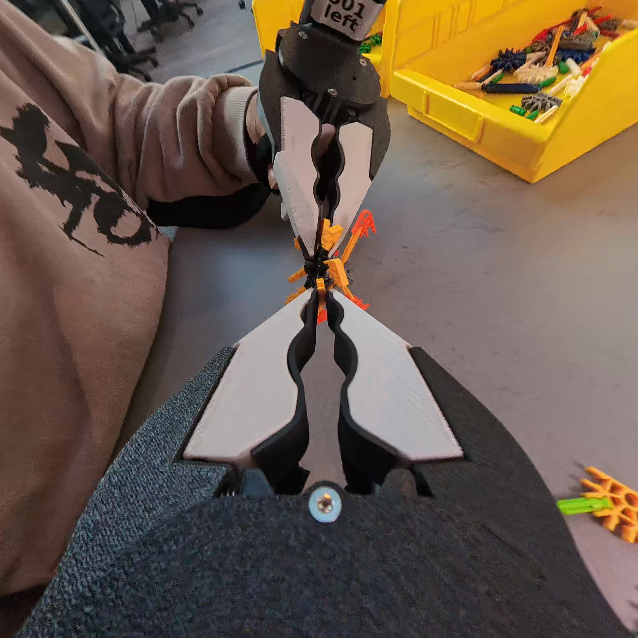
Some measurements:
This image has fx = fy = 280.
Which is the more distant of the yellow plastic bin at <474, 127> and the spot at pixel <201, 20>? the spot at pixel <201, 20>
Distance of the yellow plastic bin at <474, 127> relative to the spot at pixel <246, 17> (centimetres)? about 414.1 cm
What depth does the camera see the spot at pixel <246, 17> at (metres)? about 3.016 m
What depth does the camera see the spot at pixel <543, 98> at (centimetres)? about 29.3 cm
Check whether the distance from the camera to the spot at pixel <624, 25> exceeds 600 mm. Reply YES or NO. NO
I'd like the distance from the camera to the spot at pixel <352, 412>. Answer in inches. about 2.9 in
